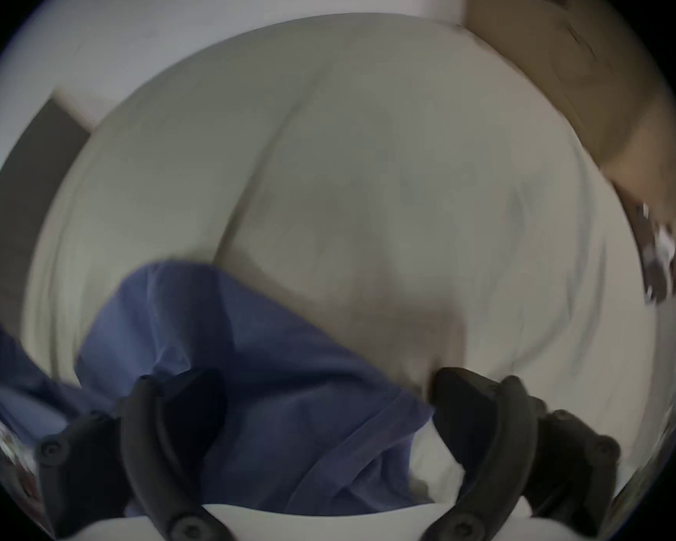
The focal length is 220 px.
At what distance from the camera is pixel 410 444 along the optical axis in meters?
0.070

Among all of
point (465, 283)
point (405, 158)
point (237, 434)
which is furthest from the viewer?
point (405, 158)

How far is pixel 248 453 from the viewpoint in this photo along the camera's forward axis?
64 mm

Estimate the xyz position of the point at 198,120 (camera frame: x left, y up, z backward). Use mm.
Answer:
(135, 150, -154)

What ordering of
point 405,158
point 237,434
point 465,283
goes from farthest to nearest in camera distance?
1. point 405,158
2. point 465,283
3. point 237,434

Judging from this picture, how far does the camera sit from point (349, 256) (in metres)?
0.102

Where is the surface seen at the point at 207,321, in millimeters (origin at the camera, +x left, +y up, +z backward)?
(54, -21, -80)

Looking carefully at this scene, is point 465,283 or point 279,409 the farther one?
point 465,283

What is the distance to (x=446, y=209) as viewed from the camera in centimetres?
10.5

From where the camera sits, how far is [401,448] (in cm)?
6.8

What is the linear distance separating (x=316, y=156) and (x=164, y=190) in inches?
4.86

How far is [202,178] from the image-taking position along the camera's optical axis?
12.6cm

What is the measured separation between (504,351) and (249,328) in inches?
4.70

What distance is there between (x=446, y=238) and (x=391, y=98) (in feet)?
0.398

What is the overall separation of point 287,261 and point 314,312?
28mm

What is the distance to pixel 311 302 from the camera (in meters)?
0.098

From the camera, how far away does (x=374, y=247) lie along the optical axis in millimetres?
102

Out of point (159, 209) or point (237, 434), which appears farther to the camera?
point (159, 209)

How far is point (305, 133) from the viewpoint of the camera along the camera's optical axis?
12.7 cm

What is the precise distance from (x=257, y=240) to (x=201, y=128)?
0.146 m

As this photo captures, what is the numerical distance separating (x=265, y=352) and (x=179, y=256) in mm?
86

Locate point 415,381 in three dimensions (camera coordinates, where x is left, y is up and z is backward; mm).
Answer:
(-35, -48, -85)

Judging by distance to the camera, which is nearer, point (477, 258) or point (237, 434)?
point (237, 434)
